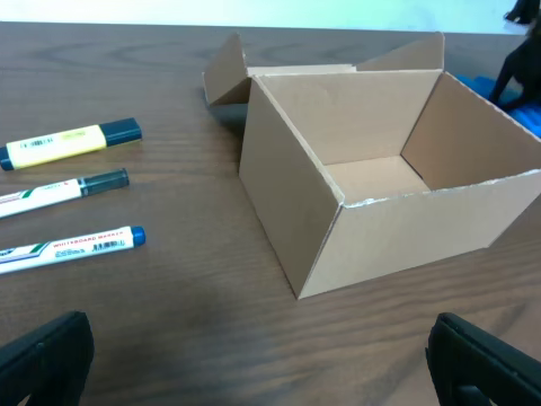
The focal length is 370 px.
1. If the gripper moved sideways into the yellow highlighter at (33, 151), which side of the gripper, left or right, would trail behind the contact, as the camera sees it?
right
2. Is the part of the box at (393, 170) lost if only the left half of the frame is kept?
yes
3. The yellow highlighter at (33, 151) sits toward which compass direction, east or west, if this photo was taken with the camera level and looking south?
east
